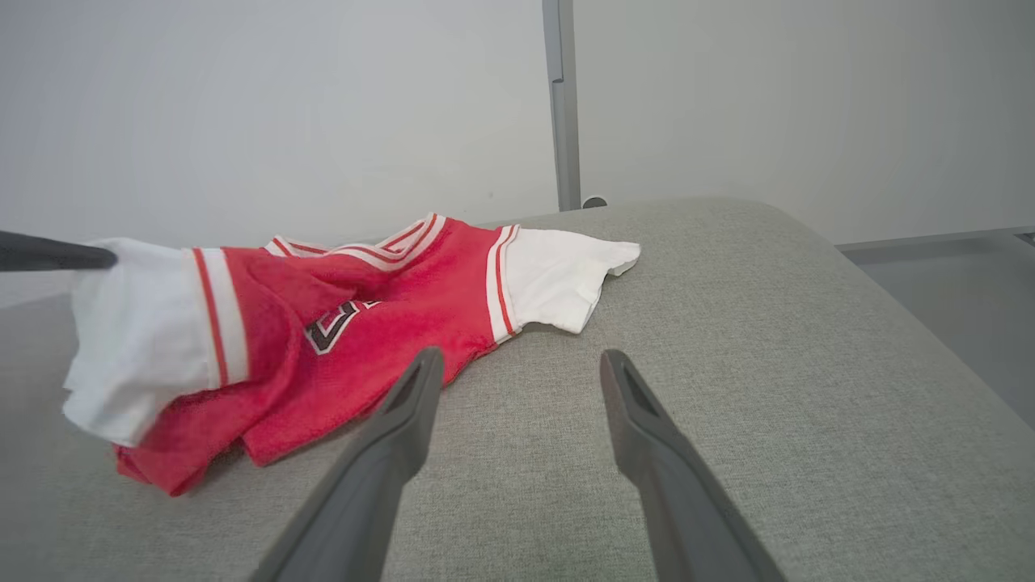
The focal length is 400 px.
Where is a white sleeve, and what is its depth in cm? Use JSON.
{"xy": [141, 362], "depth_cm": 18.6}
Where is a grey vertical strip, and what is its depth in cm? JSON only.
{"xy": [562, 29], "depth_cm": 52.7}
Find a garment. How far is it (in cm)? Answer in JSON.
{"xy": [307, 324], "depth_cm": 25.8}
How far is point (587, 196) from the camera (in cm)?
69.6
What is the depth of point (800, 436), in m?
0.206
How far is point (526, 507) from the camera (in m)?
0.194
